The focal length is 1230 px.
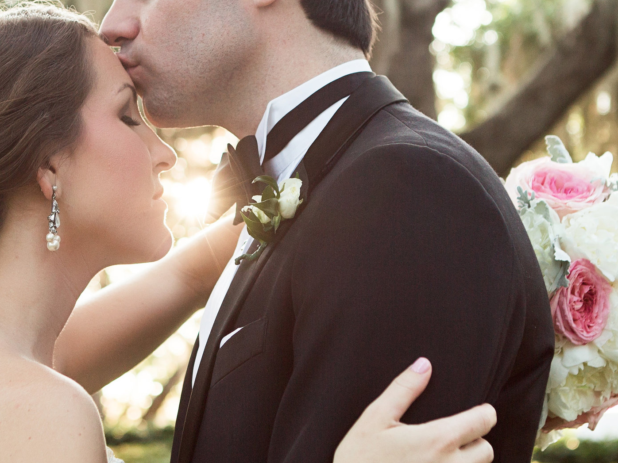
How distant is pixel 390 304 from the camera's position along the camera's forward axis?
1722 millimetres

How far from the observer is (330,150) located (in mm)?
2043

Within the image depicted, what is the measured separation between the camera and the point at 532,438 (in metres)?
2.05

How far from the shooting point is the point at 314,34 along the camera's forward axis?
2241mm

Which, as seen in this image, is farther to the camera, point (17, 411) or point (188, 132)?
point (188, 132)

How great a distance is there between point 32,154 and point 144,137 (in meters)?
0.26

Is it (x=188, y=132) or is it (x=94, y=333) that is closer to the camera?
(x=94, y=333)

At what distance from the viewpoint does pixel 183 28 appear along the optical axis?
7.29 feet

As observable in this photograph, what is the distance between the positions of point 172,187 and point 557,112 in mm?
3298

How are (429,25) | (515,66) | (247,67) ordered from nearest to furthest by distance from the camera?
(247,67), (429,25), (515,66)

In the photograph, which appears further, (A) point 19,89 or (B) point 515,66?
(B) point 515,66

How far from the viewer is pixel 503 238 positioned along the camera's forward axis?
5.98ft

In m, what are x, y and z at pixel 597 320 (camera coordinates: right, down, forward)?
(0.52, 0.16, 2.23)

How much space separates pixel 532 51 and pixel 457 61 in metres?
1.27

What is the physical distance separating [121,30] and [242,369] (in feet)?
2.50

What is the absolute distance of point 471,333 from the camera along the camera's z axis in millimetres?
1747

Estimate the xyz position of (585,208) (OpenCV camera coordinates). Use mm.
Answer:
(522, -43, 2344)

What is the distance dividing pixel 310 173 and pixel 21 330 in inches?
27.1

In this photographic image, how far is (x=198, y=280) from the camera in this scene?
10.5ft

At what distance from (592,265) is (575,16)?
6.60 metres

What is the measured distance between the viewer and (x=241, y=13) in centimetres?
220

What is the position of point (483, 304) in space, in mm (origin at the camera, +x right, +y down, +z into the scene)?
(247, 103, 1757)

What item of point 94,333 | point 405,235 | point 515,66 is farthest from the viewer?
point 515,66
